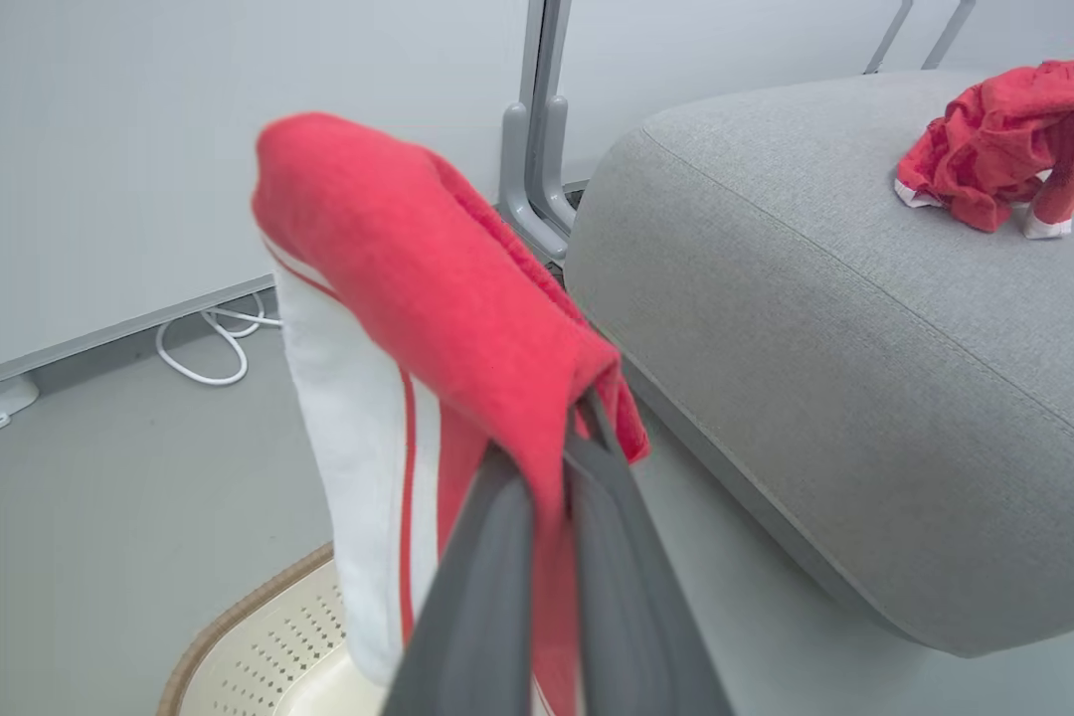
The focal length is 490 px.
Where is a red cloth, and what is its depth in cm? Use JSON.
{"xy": [1013, 127], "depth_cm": 32.5}
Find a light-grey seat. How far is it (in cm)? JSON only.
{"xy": [916, 374], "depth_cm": 32.9}
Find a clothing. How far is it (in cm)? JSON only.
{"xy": [447, 354], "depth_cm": 7.9}
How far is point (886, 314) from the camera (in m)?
0.341
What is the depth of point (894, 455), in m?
0.347
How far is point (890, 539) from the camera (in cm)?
36.8
